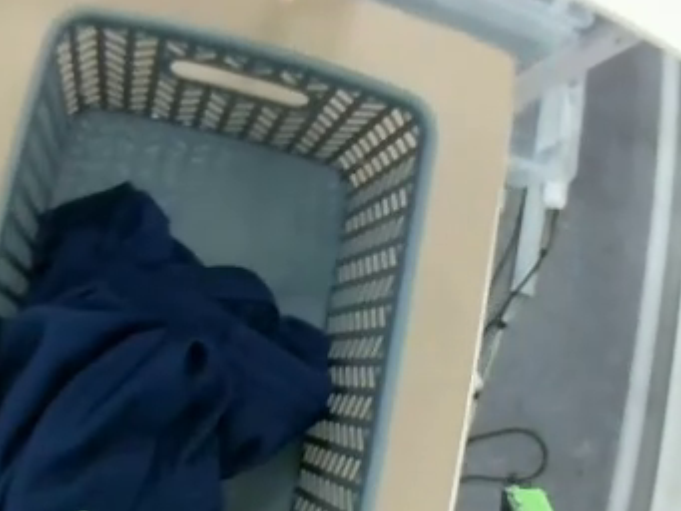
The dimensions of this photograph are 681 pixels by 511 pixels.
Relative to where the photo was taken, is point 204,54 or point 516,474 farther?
point 516,474

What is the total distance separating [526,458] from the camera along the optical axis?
4.965ft

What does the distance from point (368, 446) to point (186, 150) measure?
0.777ft

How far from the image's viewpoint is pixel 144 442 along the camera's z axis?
0.34 meters

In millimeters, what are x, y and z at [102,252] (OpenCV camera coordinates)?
(-140, -4, 415)

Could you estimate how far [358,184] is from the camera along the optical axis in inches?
19.67

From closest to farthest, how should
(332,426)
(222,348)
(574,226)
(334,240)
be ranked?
(222,348) < (332,426) < (334,240) < (574,226)

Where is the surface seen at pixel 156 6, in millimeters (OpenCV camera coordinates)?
(-132, -183, 497)

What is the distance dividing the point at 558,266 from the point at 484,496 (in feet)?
1.78

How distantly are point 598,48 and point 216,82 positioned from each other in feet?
2.10

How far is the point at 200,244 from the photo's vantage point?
478mm

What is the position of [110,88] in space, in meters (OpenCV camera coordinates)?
(-0.145, -0.109, 0.442)

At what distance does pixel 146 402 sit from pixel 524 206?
54.11 inches

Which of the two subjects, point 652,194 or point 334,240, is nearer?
point 334,240

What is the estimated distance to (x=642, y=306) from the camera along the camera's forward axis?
166.4 cm

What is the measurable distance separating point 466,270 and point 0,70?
0.37 metres

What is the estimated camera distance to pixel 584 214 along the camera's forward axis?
5.441 ft

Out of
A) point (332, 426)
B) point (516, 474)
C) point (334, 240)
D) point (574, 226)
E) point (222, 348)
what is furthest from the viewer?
point (574, 226)

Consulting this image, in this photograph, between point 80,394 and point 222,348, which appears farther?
point 222,348

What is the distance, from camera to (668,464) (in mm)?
1501

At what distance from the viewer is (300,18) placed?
1.740 ft

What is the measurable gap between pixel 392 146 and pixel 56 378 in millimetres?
239

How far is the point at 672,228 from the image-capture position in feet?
5.52
